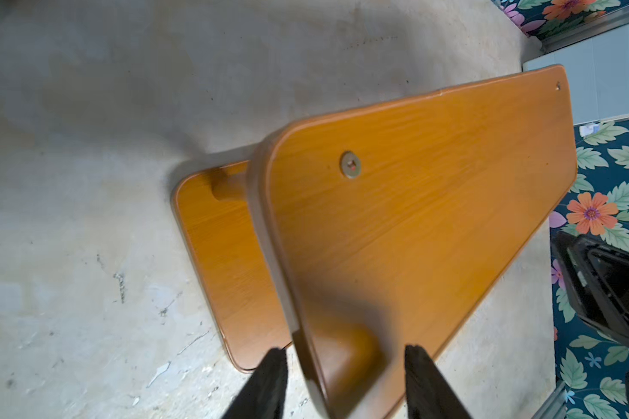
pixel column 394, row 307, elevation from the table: 14.9 cm
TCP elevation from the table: 14.1 cm
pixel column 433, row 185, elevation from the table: 14.8 cm
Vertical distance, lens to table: 21.6 cm
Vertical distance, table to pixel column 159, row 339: 0.0 cm
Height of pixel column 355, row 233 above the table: 14.8 cm
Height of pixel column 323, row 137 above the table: 14.8 cm
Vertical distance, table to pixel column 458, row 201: 14.8 cm
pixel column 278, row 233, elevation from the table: 14.8 cm
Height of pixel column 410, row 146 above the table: 14.8 cm
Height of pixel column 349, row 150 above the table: 14.8 cm
